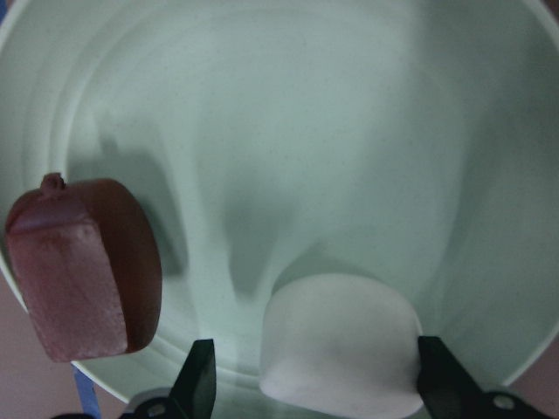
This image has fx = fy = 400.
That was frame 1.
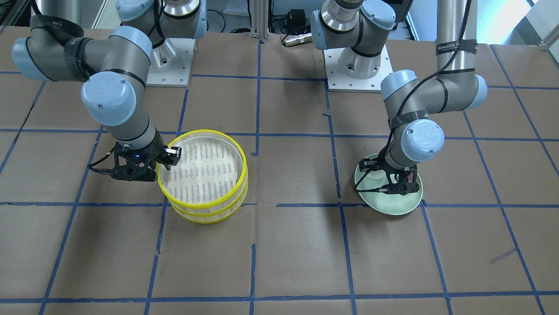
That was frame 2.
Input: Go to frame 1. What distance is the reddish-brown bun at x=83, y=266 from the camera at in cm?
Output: Roughly 12.3 centimeters.
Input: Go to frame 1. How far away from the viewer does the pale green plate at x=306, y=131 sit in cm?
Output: Roughly 13.6 centimeters.
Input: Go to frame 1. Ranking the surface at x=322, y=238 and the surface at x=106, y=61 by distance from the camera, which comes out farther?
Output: The surface at x=322, y=238.
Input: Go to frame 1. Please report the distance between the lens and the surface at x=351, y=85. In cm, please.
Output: Roughly 12.8 centimeters.
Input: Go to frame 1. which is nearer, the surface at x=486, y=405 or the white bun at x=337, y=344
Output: The surface at x=486, y=405.
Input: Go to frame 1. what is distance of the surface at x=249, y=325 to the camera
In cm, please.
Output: Roughly 17.4 centimeters.
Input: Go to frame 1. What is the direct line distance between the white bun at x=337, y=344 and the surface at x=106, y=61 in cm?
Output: Roughly 12.0 centimeters.
